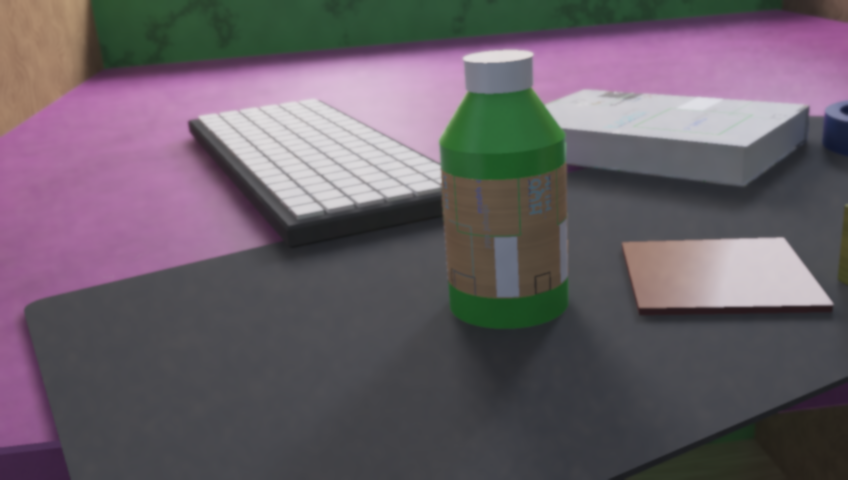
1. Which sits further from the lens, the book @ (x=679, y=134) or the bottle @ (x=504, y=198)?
The book
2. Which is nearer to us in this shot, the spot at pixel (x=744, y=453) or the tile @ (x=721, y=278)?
The tile @ (x=721, y=278)
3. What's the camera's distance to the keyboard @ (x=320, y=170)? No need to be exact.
Approximately 604 millimetres
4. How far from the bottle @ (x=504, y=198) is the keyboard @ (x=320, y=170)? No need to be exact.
Approximately 256 millimetres
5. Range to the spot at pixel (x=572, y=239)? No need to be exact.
Approximately 493 millimetres
